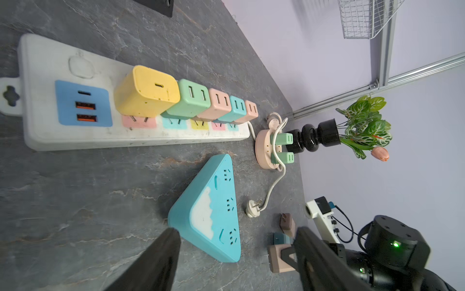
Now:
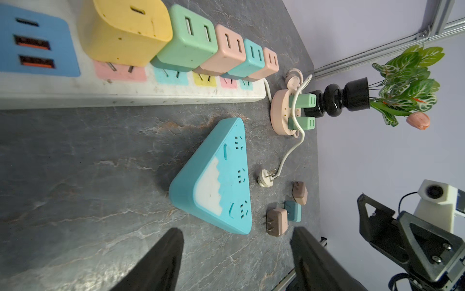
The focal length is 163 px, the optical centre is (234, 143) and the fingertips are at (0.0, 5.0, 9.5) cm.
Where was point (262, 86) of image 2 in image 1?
[246, 127]
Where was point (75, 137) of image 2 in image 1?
[97, 171]
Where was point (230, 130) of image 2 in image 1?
[219, 164]
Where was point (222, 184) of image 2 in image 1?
[214, 210]
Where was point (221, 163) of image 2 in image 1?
[213, 192]
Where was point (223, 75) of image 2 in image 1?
[214, 120]
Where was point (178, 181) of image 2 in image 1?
[176, 208]
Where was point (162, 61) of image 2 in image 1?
[170, 113]
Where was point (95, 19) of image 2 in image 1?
[132, 92]
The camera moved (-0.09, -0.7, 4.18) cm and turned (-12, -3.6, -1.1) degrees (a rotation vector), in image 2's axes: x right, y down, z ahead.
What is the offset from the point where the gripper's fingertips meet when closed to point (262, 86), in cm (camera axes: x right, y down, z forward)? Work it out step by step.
In image 1: (246, 127)
Lens distortion: small
Corrected for the turn = (246, 127) rotated by (12, 3.6, 1.1) degrees = (258, 91)
Shift in y = 91 - 86 = 5 px, too small to triangulate
Depth ≈ 28.5 cm
Right of the camera ≈ 4.9 cm
Down from the camera ≈ -9.3 cm
Offset = (right, down, depth) - fingertips = (4.9, -9.3, 28.5) - (0.0, 5.0, 9.5) = (4.9, -14.3, 19.0) cm
Between the fingers? no
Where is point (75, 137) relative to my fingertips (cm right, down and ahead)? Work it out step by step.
In image 1: (97, 171)
Lens distortion: small
Corrected for the turn = (97, 171) rotated by (12, 3.6, 1.1) degrees = (115, 134)
Shift in x = 115 - 75 = 40 px
Pixels from centre = 115 - 234 = -119 px
Depth = (focal length × move right - pixels from centre × move ahead) / shift = (163 × (-0.09) - (-119) × 4.18) / 40 = (-14.67 - (-497.42)) / 40 = 482.75 / 40 = 12.1 cm
Right of the camera = (x - centre x) × depth / focal length = (75 - 234) × 12.1 / 163 = -11.8 cm
Down from the camera = (y - centre y) × depth / focal length = (137 - 143) × 12.1 / 163 = -0.4 cm
Offset = (right, down, depth) - fingertips = (-11.8, -0.4, 12.1) - (0.0, 5.0, 9.5) = (-11.8, -5.4, 2.6) cm
Between the fingers? no
